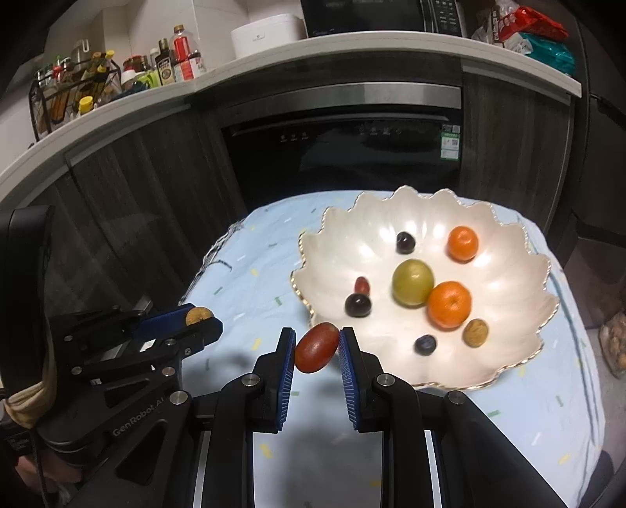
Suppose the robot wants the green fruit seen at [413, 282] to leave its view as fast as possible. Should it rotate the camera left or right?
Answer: left
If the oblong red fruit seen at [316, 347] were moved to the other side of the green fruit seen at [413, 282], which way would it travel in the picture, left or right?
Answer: right
